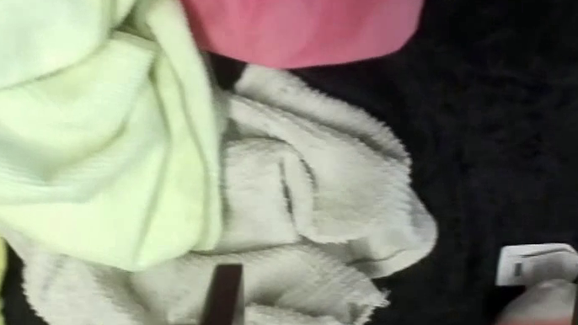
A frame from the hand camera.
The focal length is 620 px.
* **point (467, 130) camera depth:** 35cm
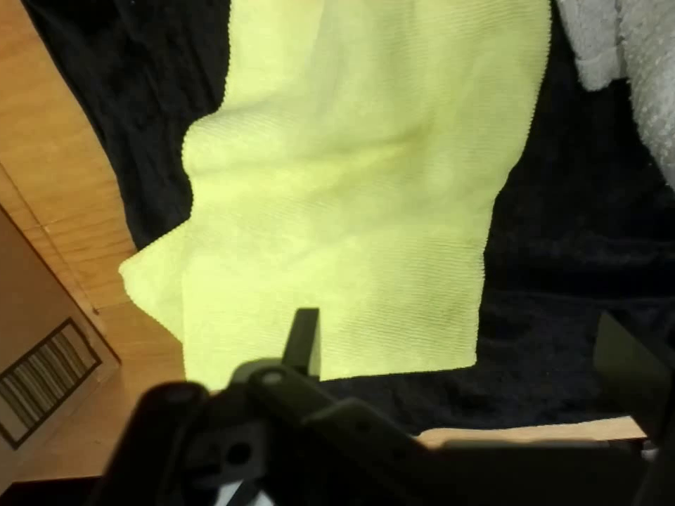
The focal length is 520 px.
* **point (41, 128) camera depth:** 29cm
